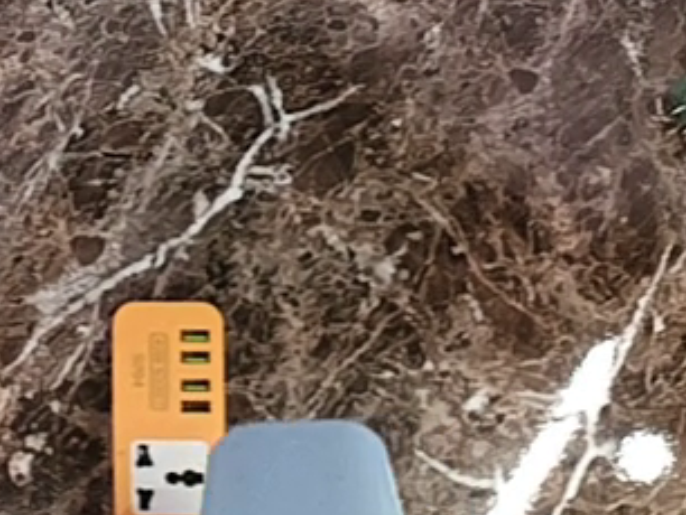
Input: At what distance from the camera does pixel x=301, y=54 appear?
Output: Around 393 millimetres.
Input: At what distance from the camera does pixel x=167, y=267 appear?
Output: Around 365 millimetres.
Input: At what distance from the camera does pixel x=310, y=372 appear?
Output: Around 368 millimetres.
Input: At what distance from the camera does pixel x=164, y=240 appear?
Output: Around 367 millimetres.
Input: At what distance from the camera does pixel x=32, y=229 appear?
Output: Around 357 millimetres.
Input: At what distance from the camera does pixel x=149, y=406 appear?
Output: Around 323 millimetres.
